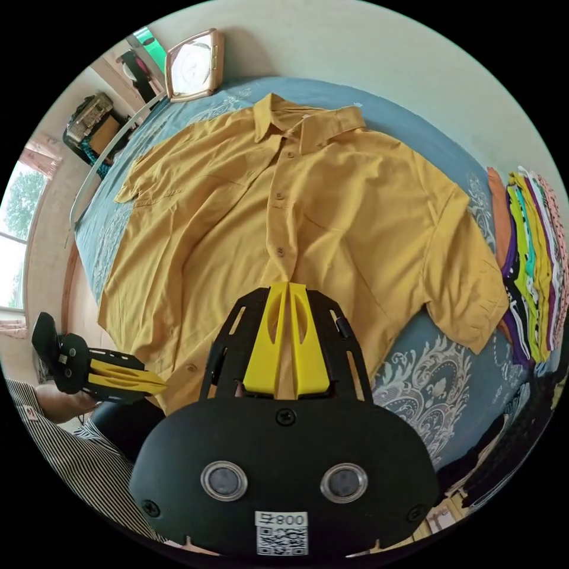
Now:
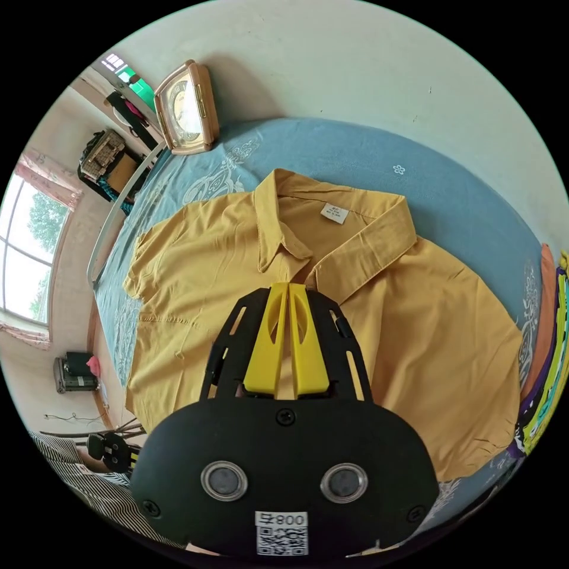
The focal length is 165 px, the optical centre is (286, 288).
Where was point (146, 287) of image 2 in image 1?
[145, 182]
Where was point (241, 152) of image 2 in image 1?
[242, 93]
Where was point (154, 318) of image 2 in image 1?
[150, 202]
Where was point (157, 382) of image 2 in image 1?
[140, 260]
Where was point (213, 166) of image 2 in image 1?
[215, 103]
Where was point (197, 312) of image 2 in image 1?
[198, 177]
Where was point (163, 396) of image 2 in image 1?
[143, 274]
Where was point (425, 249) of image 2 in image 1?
[370, 132]
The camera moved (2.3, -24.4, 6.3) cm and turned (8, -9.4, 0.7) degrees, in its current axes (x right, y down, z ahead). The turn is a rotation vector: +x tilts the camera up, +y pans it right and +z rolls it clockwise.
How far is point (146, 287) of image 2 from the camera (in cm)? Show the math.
Match in image 1: (145, 182)
Lens distortion: too large to triangulate
Depth ≈ 35.1 cm
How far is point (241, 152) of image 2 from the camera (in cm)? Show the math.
Match in image 1: (242, 93)
Lens distortion: too large to triangulate
Depth ≈ 36.6 cm
